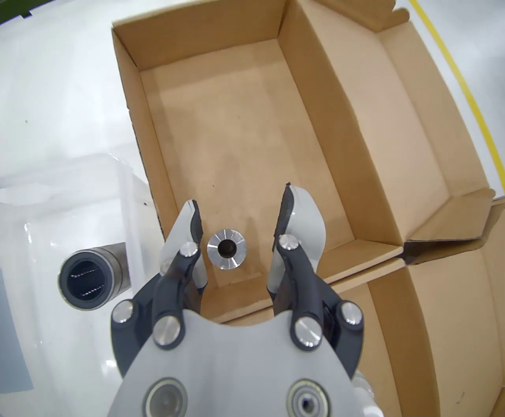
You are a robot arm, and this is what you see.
Please state how far the cardboard box at (246,97) has to travel left/right, up/down and forward/back, in directions relative to the camera, to get to the metal bushing at (227,248). Use m. -> 0.02 m left, 0.18 m down and 0.07 m back
Can you tell me if the metal bushing is too wide for a gripper that opens to 0.02 m? Write 1 for yes and 0 for no. -> 1
